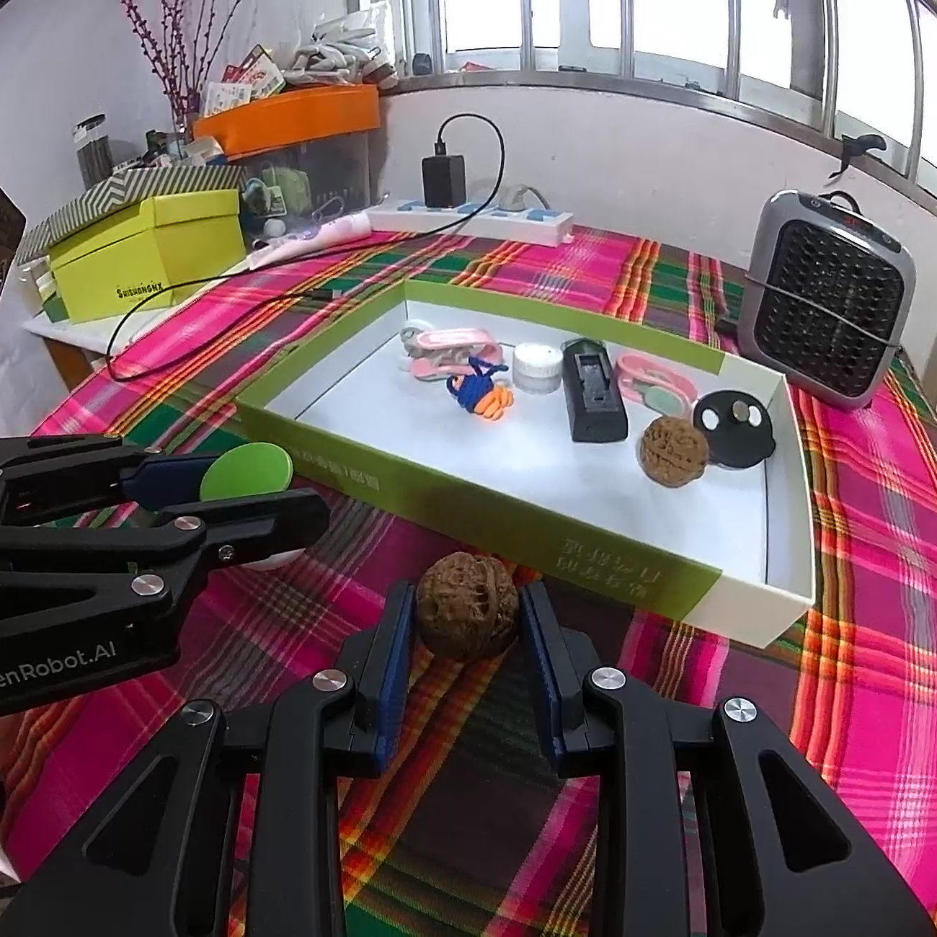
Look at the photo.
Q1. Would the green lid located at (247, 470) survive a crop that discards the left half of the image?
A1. No

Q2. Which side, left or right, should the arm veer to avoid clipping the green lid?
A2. Right

